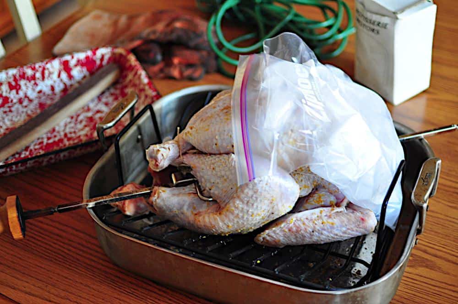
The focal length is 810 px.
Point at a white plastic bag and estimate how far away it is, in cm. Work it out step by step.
Pixel: (313, 125)
Opposite edges: (237, 68), (400, 189)
Size in the image = sqrt((400 - 237)^2 + (189 - 68)^2) = 203 px
Real size: about 23.0 cm
Distance = focal length * real size / size in the image = 810 * 23.0 / 203 = 91.8 cm
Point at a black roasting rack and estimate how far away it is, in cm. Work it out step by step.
Pixel: (253, 255)
Opposite edges: (93, 209), (379, 275)
Size in the image = sqrt((379 - 93)^2 + (275 - 209)^2) = 294 px
Real size: about 35.2 cm
Distance = focal length * real size / size in the image = 810 * 35.2 / 294 = 97.0 cm
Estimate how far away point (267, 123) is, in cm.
90.1
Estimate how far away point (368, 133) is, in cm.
92.5
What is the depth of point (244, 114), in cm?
90.1
